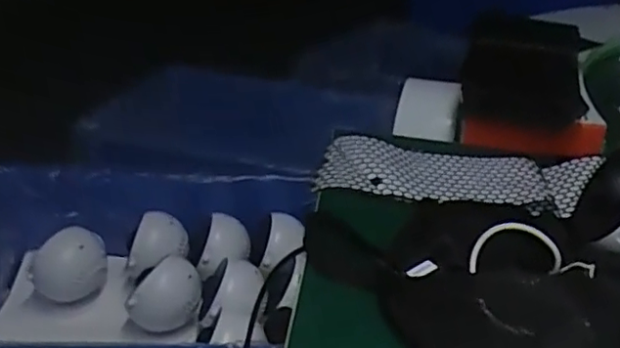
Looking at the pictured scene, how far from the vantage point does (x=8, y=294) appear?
96.8cm

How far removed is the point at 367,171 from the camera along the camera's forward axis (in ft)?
2.21

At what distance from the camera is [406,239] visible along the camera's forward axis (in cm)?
51.2

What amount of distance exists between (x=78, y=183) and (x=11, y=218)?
13.2cm

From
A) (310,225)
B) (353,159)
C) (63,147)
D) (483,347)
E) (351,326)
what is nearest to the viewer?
(483,347)

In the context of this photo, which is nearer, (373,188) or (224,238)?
(373,188)

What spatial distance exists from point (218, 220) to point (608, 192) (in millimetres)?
633

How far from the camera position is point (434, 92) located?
0.86 m

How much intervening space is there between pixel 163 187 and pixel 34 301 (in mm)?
259

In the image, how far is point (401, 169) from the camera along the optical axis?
2.223 ft

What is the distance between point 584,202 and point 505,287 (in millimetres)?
177

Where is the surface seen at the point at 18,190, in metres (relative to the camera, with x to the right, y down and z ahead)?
(-0.461, 0.025, 0.986)

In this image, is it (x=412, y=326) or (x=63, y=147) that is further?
(x=63, y=147)

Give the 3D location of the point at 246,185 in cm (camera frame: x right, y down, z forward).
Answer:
(-10.6, 1.9, 104.5)

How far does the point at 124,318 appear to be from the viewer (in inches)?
37.25

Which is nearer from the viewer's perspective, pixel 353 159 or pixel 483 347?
pixel 483 347

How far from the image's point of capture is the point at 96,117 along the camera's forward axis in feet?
3.76

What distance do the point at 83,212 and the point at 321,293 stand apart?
2.174 feet

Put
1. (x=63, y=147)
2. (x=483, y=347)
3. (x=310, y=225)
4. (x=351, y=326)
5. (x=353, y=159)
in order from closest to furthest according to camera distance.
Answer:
(x=483, y=347) → (x=351, y=326) → (x=310, y=225) → (x=353, y=159) → (x=63, y=147)

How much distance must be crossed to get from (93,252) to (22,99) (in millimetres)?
339

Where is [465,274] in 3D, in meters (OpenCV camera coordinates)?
(0.112, 0.072, 0.450)

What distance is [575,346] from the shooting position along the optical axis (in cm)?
40.5

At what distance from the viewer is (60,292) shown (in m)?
0.94
